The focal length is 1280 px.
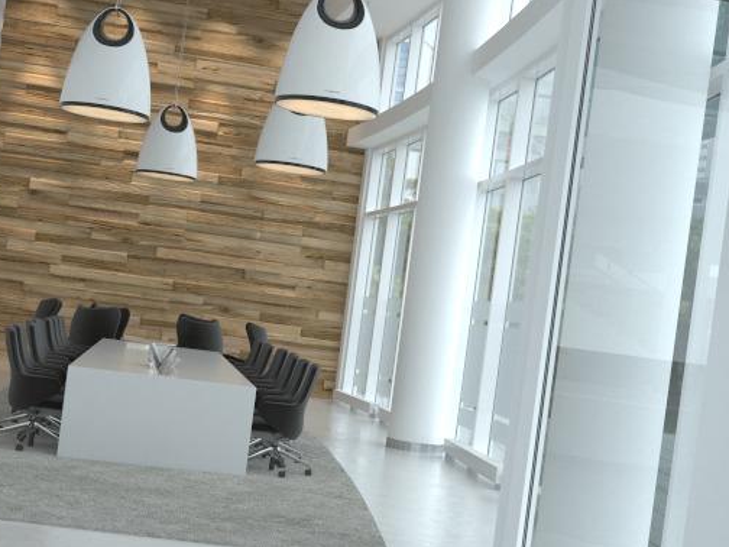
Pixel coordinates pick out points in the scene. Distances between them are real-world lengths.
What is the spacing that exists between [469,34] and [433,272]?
2.72 meters

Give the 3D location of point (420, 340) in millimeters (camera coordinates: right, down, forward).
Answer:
(631, 764, 14474)

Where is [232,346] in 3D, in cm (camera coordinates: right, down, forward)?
(-222, 123, 2157)

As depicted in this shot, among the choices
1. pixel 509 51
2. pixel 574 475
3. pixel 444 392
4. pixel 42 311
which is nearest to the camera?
pixel 574 475

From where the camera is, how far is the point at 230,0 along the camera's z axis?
856 inches

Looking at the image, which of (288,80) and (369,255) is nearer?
(288,80)

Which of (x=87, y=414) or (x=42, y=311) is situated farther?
(x=42, y=311)

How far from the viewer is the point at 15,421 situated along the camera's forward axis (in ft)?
39.9

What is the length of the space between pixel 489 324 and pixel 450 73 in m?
2.95

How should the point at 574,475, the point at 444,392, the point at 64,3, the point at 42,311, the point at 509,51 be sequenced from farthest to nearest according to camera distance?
1. the point at 64,3
2. the point at 42,311
3. the point at 444,392
4. the point at 509,51
5. the point at 574,475

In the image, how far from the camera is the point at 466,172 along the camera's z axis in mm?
14574

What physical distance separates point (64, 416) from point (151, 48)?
1238cm

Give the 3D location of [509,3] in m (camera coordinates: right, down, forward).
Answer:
(1.75, -3.23, 15.54)

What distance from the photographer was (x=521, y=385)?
535 cm

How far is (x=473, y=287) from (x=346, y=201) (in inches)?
268

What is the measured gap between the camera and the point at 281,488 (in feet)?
32.7

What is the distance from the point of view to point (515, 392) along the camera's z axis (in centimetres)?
537

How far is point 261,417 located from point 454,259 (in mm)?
4525

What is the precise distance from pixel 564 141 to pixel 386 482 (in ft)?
21.2

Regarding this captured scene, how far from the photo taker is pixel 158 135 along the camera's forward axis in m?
18.4

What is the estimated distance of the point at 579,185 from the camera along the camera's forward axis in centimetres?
525

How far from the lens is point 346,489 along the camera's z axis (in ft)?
33.9
